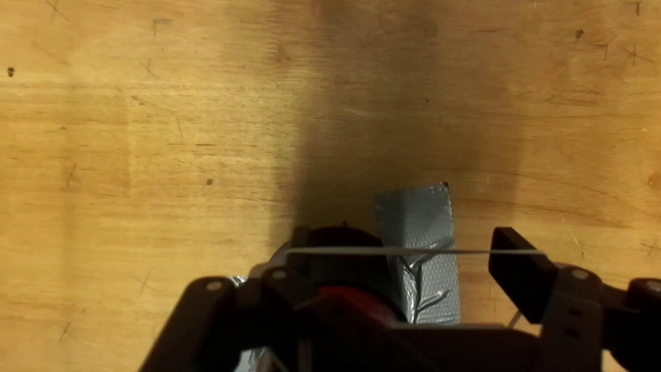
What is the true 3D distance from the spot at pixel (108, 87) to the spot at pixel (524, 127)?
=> It comes to 0.260 metres.
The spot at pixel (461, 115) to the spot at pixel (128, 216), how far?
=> Roughly 0.222 metres in a straight line.
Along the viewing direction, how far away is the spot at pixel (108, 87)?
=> Roughly 0.237 metres.
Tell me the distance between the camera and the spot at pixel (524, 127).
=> Depth: 0.235 metres.
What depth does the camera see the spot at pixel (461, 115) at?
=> I'd say 0.235 metres.
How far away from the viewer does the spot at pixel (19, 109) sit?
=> Maybe 0.239 metres.
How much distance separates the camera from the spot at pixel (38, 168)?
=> Estimated at 0.244 metres.
